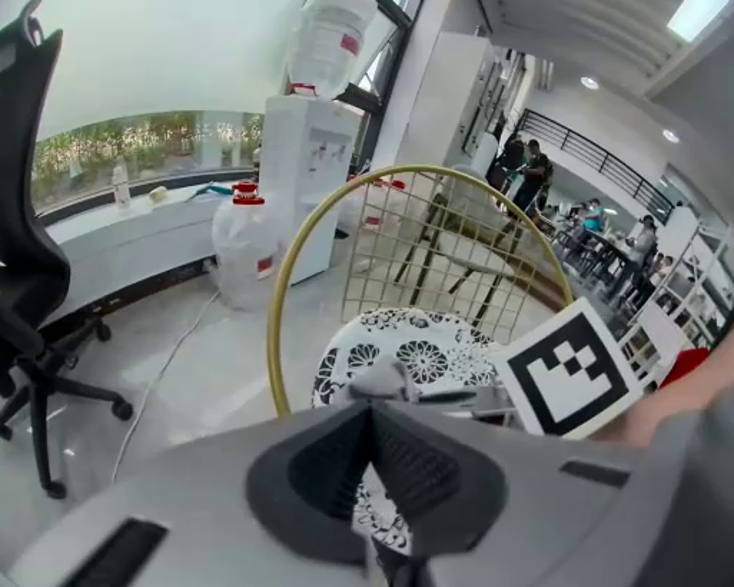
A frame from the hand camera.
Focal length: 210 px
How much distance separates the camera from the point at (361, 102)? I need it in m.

1.353 m.

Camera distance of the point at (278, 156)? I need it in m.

0.732 m.

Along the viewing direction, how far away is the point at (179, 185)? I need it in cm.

83.2 cm.

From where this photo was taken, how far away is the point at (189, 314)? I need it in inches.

30.7 in.

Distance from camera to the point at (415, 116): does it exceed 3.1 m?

No.

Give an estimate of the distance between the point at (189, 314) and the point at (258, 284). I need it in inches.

13.5 in.

